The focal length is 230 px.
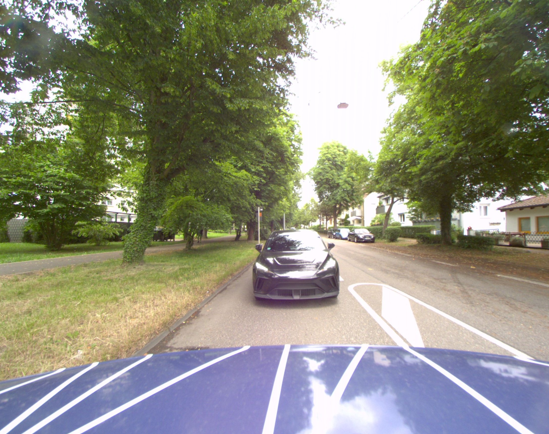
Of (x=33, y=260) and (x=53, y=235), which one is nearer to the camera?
(x=33, y=260)

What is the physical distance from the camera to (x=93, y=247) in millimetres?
17688

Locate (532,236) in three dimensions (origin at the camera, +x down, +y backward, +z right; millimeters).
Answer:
(1334, -15003, 18122)

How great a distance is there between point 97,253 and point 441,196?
20.4 m

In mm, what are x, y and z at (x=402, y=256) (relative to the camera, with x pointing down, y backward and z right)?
(2086, -11776, 6867)

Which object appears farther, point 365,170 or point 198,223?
point 365,170

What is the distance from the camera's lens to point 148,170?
6567mm

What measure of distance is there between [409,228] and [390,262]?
1794cm

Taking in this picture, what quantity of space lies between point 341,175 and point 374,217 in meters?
9.20

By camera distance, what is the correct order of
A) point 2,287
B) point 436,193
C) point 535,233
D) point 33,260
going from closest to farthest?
point 2,287, point 33,260, point 436,193, point 535,233

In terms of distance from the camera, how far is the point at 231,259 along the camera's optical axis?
433 inches

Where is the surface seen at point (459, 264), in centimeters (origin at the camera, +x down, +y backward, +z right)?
(197, -898, 771)

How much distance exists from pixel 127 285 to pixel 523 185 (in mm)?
17854

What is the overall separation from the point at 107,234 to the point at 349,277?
61.1ft

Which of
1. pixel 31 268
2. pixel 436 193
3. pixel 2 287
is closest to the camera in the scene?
pixel 2 287

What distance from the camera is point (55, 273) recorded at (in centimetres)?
764

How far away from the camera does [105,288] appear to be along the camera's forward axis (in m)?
5.52

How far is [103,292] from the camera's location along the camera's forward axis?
5240 millimetres

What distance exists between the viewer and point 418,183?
1114 centimetres

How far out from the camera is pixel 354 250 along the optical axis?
15235mm

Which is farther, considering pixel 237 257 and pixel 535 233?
pixel 535 233

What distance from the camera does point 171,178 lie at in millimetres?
7642

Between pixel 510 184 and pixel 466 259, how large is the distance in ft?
20.9
